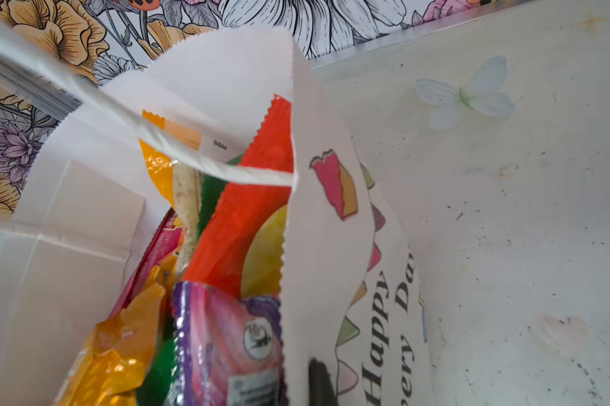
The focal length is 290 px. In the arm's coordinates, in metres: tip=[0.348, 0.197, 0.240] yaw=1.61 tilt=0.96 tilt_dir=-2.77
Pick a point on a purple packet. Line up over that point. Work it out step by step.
Purple packet: at (206, 389)
Spot straight below the gripper: (403, 360)
Error right in the picture: about -0.019 m
Error up in the picture: about -0.001 m
Picture right, in the arm's axes = (cos(yaw), sin(yaw)) = (cos(1.61), sin(1.61)) = (-0.039, 0.999)
Picture up, in the arm's axes = (-sin(yaw), cos(yaw)) = (-0.999, -0.039)
Move = error right * picture right + error up * picture up = -0.019 * (-0.039, 0.999) + (-0.001) * (-0.999, -0.039) = (0.002, -0.019) m
New position = tip + move = (0.348, 0.197) + (0.002, -0.019) = (0.350, 0.178) m
Length of the move = sqrt(0.002^2 + (-0.019)^2) = 0.019 m
Lined up before the move (within 0.02 m)? 0.019 < 0.02, so yes
